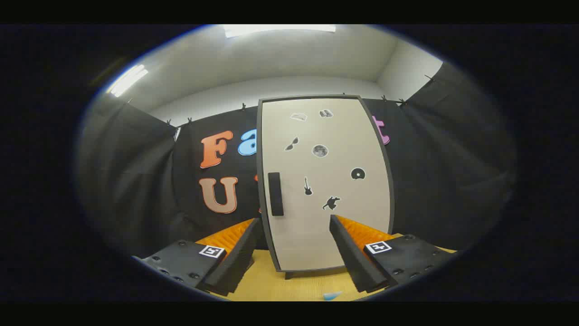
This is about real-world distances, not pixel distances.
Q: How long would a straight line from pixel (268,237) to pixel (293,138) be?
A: 37.0 cm
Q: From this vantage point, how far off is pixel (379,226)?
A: 40.7 cm from the camera.
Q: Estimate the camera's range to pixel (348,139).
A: The depth is 45.6 cm.
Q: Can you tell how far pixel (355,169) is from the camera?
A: 43.7 cm.
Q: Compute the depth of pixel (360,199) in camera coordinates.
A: That's 42.2 cm.
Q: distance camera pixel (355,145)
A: I'd estimate 45.1 cm.
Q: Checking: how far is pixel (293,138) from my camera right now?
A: Looks like 45.9 cm.
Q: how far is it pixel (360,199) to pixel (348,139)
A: My estimate is 22.6 cm.
